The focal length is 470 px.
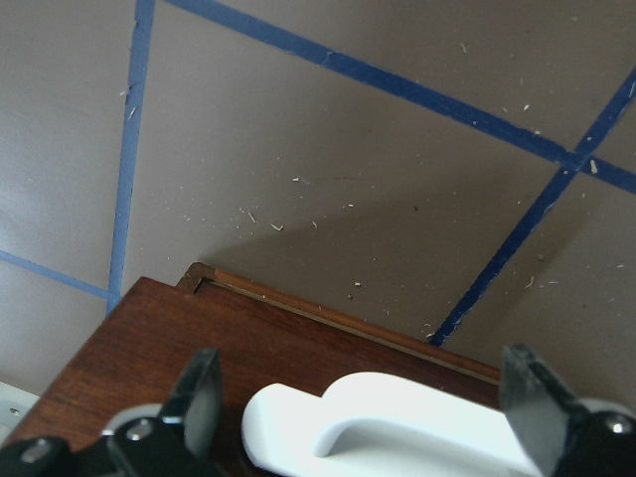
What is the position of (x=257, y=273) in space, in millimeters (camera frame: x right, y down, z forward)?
(-47, 25, 324)

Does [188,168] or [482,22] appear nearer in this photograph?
[482,22]

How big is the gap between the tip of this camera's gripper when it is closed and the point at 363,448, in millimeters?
39

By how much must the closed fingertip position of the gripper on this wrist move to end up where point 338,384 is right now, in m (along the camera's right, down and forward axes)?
(-0.007, 0.014, 0.007)

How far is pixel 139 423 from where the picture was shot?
9.8cm

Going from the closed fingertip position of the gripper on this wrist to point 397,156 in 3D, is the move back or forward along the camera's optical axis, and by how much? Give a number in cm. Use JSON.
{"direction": "forward", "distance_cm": 10.0}

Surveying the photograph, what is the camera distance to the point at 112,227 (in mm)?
324

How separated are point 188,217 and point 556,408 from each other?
0.253 m

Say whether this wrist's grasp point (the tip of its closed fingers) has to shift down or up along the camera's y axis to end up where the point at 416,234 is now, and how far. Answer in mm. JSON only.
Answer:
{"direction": "up", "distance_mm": 41}

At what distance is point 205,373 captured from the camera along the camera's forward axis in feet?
0.417

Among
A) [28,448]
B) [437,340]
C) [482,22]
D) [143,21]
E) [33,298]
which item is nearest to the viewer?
[28,448]

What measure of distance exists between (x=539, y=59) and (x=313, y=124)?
117mm

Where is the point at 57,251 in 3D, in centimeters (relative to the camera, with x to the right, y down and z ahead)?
(-20.1, 1.1, 34.7)

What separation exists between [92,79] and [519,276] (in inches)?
11.00

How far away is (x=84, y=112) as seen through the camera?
0.915 feet

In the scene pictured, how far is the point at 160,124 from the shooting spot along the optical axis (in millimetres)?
274

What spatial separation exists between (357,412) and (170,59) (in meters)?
0.206

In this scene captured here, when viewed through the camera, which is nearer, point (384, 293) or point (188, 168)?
point (188, 168)

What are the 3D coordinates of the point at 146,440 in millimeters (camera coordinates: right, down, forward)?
(-36, 41, 93)

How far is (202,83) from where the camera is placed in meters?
0.256

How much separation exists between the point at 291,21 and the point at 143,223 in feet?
0.555

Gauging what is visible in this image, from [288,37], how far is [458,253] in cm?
15.9

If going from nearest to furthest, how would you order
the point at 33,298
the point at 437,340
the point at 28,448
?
the point at 28,448 < the point at 437,340 < the point at 33,298

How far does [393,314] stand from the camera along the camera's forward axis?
1.059ft

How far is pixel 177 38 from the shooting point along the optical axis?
24.5 centimetres

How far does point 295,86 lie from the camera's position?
248mm

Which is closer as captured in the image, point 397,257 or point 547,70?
point 547,70
